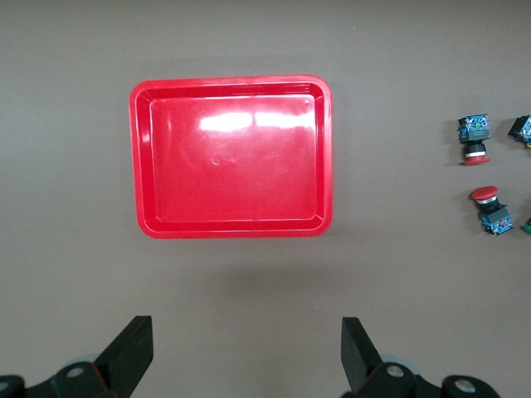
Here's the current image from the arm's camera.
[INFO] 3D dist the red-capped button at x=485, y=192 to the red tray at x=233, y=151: 42.7 cm
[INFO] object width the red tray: 32.9 cm
